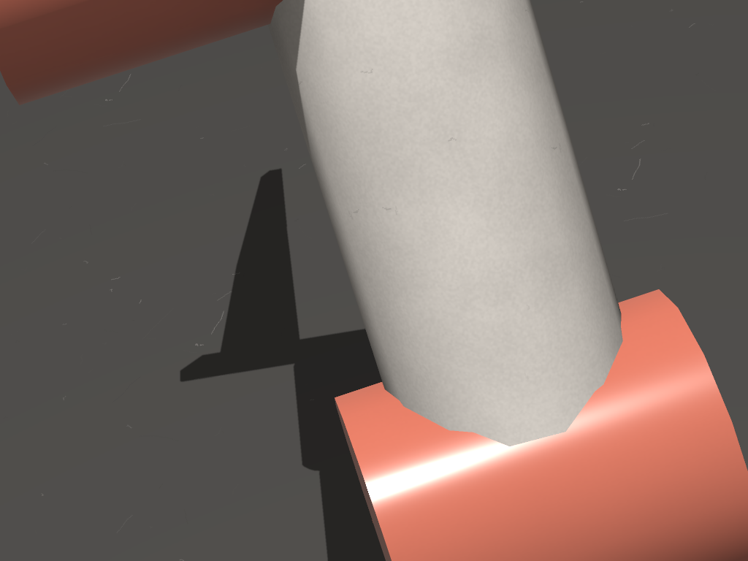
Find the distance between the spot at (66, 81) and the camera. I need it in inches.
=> 17.3
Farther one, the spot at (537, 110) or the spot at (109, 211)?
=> spot at (109, 211)
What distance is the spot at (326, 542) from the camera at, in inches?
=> 29.4
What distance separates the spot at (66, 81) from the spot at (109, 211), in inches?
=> 18.6
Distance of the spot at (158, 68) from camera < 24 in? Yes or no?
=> No.
